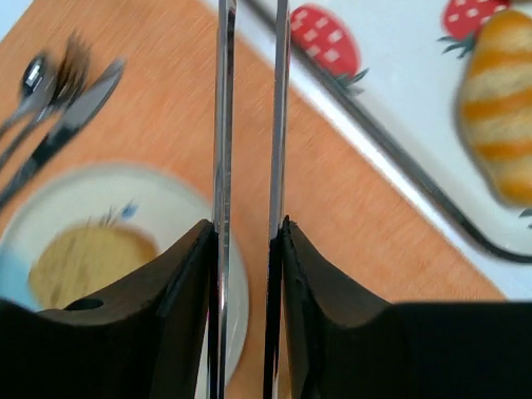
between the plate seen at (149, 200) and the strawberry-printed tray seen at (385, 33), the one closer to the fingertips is the plate.
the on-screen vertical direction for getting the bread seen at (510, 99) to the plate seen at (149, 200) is down
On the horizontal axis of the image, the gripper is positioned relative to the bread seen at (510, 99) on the left.
